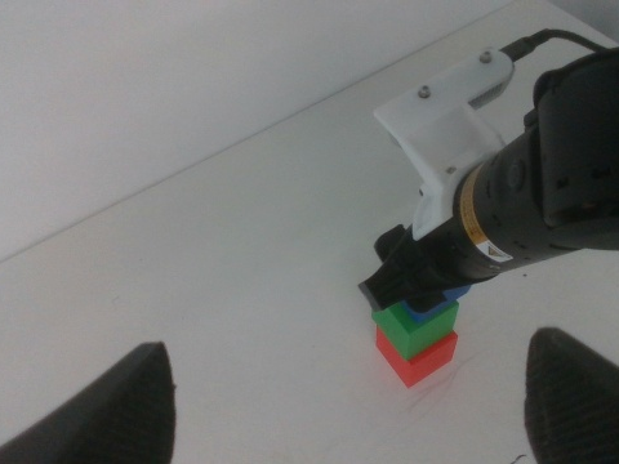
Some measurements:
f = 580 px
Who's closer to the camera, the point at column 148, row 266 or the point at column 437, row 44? The point at column 148, row 266
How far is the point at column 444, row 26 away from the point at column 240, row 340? 491 mm
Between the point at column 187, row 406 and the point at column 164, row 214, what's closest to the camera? The point at column 187, row 406
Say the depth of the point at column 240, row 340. 572 mm
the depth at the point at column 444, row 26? 767 mm
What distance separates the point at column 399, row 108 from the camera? 318 mm
